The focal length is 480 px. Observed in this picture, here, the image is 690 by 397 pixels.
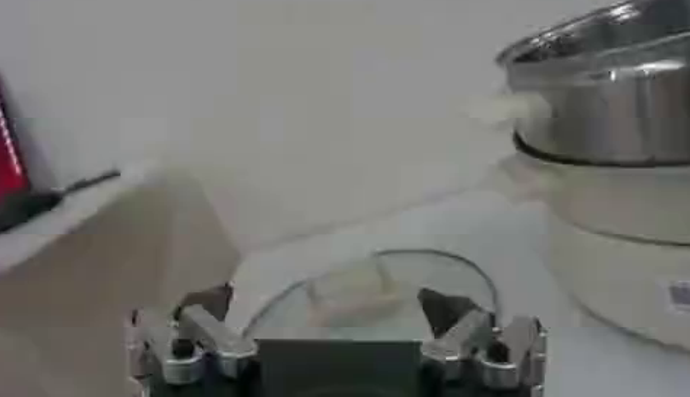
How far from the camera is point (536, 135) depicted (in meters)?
0.377

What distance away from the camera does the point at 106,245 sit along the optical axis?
0.867 metres

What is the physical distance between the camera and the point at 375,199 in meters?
0.786

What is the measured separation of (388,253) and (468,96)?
0.847 ft

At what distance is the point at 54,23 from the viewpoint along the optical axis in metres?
0.722

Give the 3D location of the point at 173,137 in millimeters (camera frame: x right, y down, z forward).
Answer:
(-288, -102, 778)

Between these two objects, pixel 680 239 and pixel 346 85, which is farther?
pixel 346 85

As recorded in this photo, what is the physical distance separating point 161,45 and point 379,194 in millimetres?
418

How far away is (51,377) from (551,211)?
107.2 cm

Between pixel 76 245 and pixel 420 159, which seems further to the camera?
pixel 76 245

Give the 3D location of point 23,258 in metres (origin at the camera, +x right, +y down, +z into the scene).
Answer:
(-0.321, 0.060, 0.453)

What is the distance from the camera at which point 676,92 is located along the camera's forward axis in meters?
0.270

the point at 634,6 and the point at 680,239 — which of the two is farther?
the point at 634,6

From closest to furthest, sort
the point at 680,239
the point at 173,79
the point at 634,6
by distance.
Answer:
the point at 680,239, the point at 634,6, the point at 173,79

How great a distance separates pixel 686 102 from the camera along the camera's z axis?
26.8cm

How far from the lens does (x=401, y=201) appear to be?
78.3cm

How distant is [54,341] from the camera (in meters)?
0.966

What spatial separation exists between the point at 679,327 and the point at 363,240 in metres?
0.428

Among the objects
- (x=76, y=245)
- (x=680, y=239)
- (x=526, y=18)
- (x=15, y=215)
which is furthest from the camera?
(x=76, y=245)

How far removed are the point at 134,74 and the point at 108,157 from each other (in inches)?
6.33

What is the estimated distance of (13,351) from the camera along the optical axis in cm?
98.3

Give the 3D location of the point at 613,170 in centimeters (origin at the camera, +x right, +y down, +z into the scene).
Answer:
(16.9, -1.8, 31.7)

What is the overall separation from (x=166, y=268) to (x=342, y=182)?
379mm
